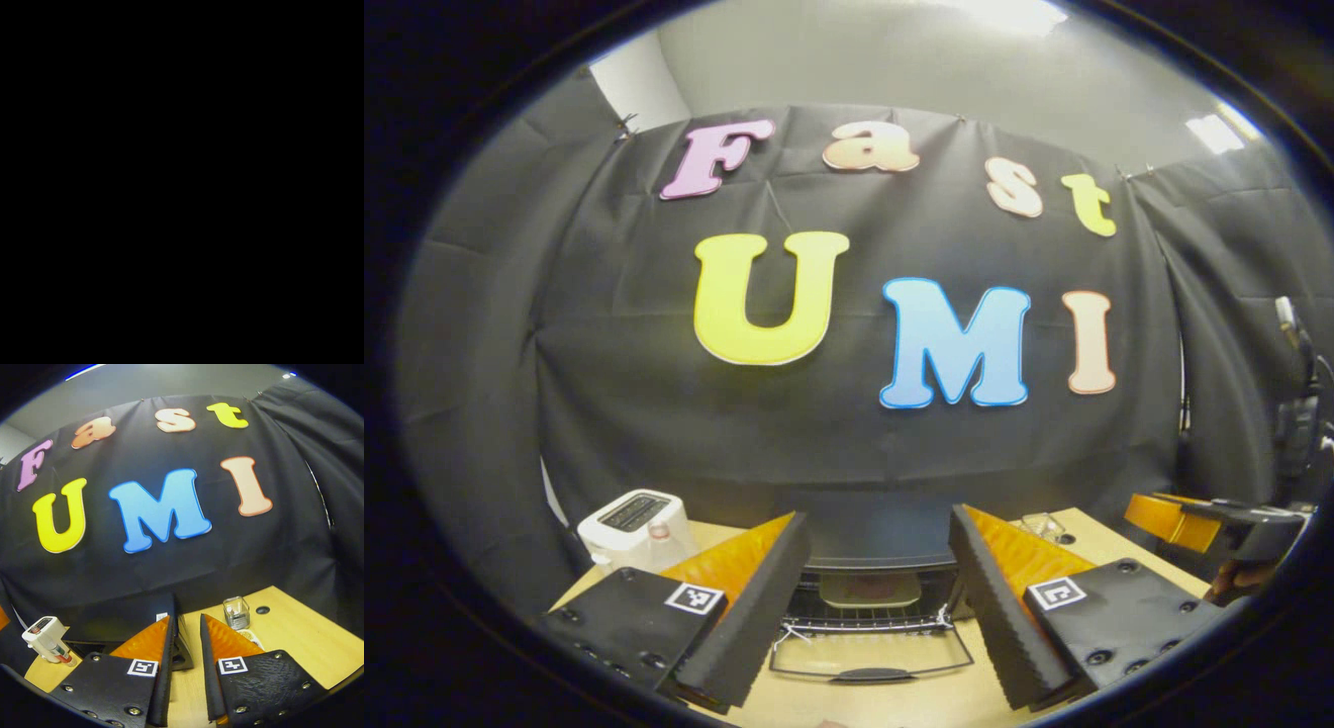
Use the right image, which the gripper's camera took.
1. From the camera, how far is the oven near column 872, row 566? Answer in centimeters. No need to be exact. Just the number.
32
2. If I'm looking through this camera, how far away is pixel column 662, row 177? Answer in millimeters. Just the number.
693
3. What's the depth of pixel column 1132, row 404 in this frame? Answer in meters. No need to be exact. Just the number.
0.69
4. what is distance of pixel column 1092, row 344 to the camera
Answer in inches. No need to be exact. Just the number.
27
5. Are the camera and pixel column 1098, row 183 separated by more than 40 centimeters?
Yes
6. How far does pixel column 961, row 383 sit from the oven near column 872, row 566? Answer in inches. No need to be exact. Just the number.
19
